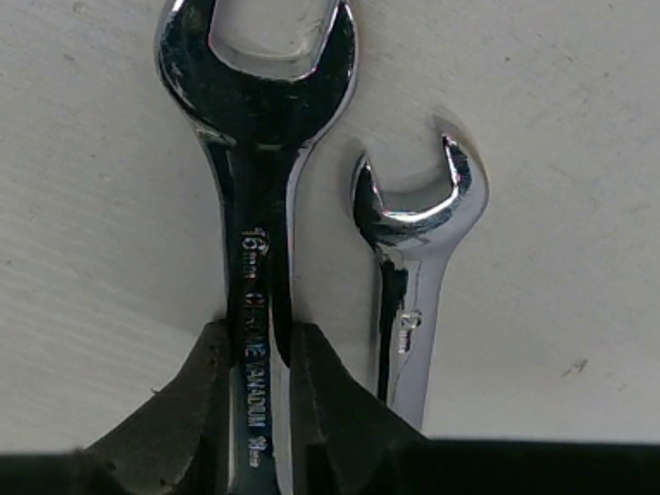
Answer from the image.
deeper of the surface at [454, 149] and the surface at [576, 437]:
The surface at [576, 437]
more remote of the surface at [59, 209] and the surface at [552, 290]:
The surface at [552, 290]
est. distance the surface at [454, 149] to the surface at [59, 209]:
74 mm
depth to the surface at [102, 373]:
153 mm
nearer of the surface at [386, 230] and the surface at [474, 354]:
The surface at [386, 230]
